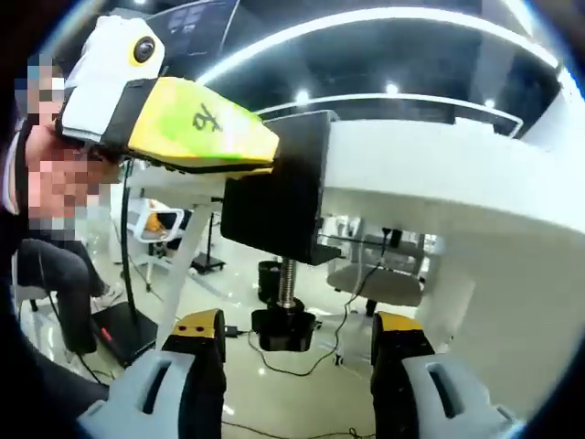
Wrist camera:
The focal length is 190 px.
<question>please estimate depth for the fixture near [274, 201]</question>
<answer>6.9 centimeters, roughly.</answer>
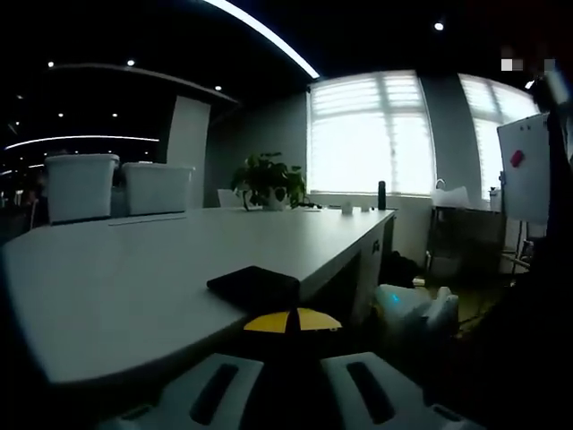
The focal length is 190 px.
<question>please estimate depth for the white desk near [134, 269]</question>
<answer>13.4 centimeters, roughly.</answer>
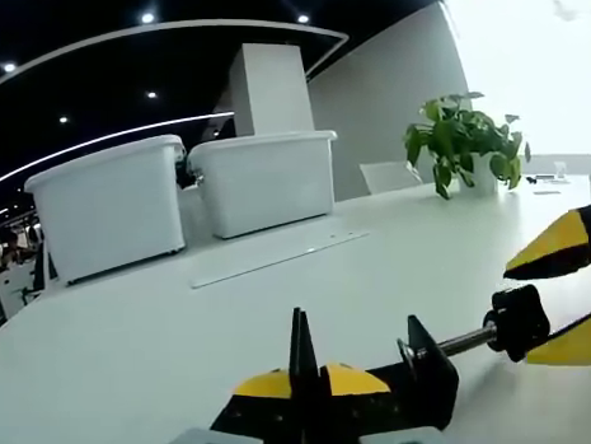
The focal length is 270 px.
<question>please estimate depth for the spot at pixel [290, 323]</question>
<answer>20.3 centimeters, roughly.</answer>
